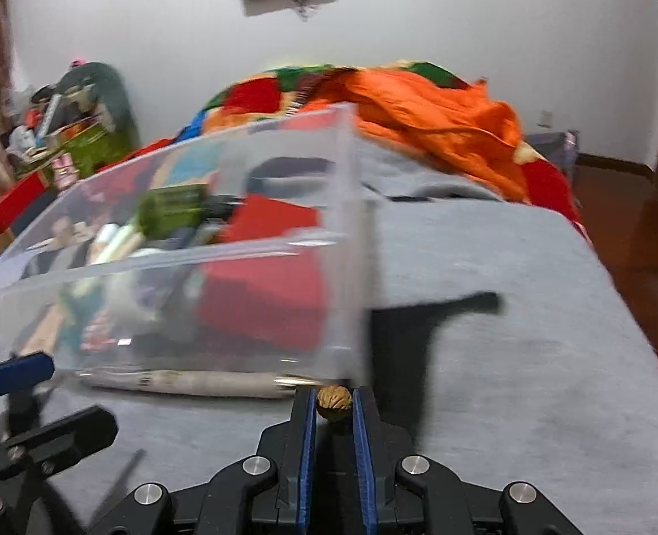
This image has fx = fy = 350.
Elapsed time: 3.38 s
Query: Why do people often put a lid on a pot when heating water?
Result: A lid traps heat and steam, so the water boils faster.
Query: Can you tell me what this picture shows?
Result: A black and blue gripper holds a small brown ball near a clear plastic bin of assorted items on a grey cloth surface.
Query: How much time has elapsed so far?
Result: The elapsed time is 3.38 s.
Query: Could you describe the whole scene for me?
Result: A grey cloth surface fills much of the view, with a clear bin of mixed items on the left and a gripper at the bottom edge. Bright orange fabric and a multicoloured cover are heaped behind it. A plain pale wall and a patch of reddish-brown floor are visible in the background.
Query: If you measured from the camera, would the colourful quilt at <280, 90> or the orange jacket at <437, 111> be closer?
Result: The orange jacket
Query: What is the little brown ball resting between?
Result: The gripper's two jaws
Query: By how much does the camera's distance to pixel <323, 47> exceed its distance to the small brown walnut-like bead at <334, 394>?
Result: 131.8 centimeters
